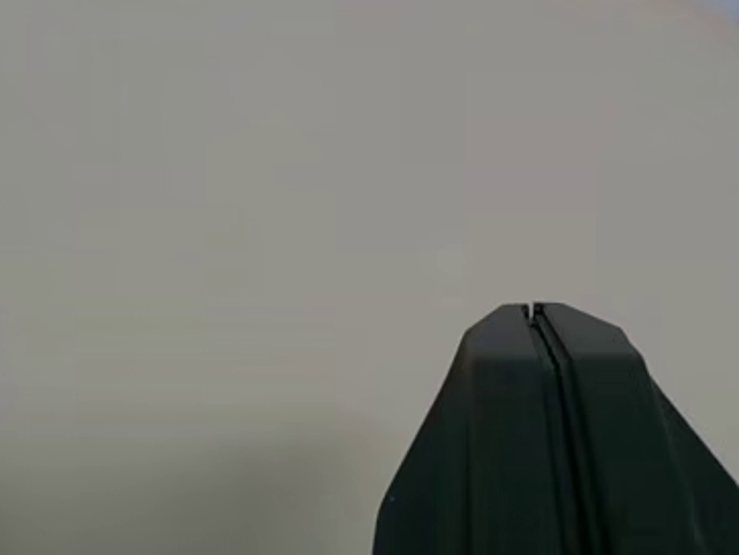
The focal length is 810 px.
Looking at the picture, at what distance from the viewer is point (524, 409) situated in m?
0.07

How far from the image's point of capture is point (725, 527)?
0.199 ft

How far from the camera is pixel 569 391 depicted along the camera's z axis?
71mm

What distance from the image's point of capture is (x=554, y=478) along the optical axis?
63 mm

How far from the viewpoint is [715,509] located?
6.2 centimetres

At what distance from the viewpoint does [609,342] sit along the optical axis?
0.255 feet
